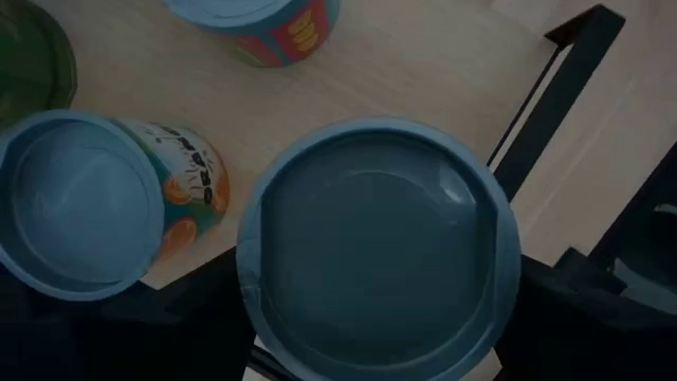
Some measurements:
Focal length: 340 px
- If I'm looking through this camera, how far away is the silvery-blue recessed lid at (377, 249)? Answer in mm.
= 84
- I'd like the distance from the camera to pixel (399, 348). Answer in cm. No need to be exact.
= 8
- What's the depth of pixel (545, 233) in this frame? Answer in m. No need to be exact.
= 0.31
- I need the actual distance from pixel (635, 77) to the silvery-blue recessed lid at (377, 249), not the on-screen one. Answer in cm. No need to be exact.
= 34
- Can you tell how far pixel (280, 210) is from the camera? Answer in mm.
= 83
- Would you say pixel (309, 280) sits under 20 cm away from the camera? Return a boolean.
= true
